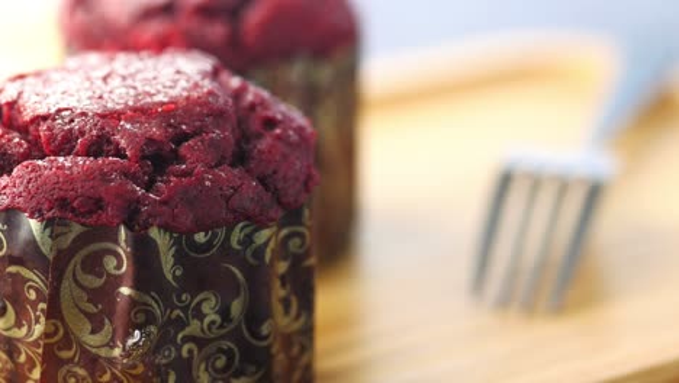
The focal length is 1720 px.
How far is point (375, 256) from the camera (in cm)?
41.1
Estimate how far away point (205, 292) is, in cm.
30.9
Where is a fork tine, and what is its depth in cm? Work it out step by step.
Location: (518, 244)
Opposite edges: (501, 306), (537, 174)
Size in pixels = sqrt((537 - 501)^2 + (306 - 174)^2) = 137 px
True size: about 3.1 cm
Distance = focal length * true size / size in pixels = 1720 * 3.1 / 137 = 38.9 cm
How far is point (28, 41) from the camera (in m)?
0.514
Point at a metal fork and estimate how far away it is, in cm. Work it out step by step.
Location: (565, 184)
Opposite edges: (495, 303), (657, 42)
Size in pixels = sqrt((657 - 495)^2 + (303 - 42)^2) = 307 px
True size: about 7.1 cm
Distance = focal length * true size / size in pixels = 1720 * 7.1 / 307 = 39.8 cm
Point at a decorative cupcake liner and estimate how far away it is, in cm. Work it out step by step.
Location: (332, 132)
Opposite edges: (312, 58), (343, 250)
Size in pixels = sqrt((343 - 312)^2 + (250 - 58)^2) = 194 px
True size: about 4.4 cm
Distance = focal length * true size / size in pixels = 1720 * 4.4 / 194 = 39.0 cm
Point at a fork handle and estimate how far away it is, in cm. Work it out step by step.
Location: (633, 87)
Opposite edges: (598, 145), (660, 38)
Size in pixels = sqrt((660 - 598)^2 + (145 - 38)^2) = 124 px
True size: about 3.3 cm
Distance = focal length * true size / size in pixels = 1720 * 3.3 / 124 = 45.8 cm
